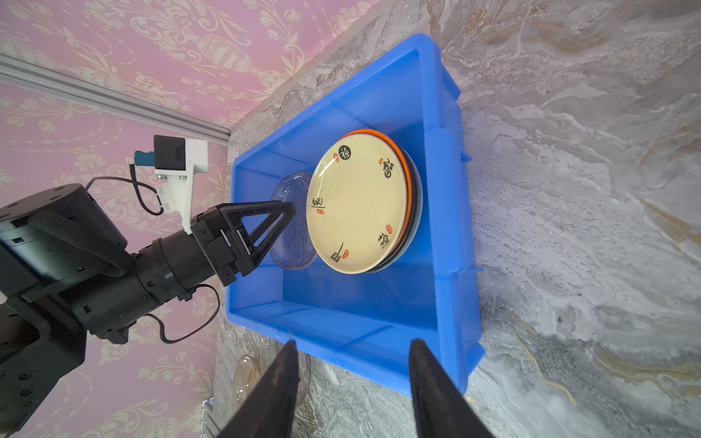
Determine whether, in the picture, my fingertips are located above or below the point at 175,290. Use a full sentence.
In the picture, the fingertips are below the point at 175,290.
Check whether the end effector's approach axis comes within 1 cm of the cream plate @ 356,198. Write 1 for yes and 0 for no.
0
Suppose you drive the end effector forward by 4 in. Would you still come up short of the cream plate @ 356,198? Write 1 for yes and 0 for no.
1
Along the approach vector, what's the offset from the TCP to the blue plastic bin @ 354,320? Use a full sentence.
Along where the gripper points, the separation between its tips and the blue plastic bin @ 354,320 is 6.2 in.
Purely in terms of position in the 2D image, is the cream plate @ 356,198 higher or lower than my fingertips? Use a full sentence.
The cream plate @ 356,198 is higher in the 2D image.
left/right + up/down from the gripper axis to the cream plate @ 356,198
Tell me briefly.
It's 0.2 in to the right and 1.2 in down.
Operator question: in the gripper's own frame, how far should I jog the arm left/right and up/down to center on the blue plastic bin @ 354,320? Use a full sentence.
It's 0.1 in to the right and 6.3 in down in the gripper's frame.
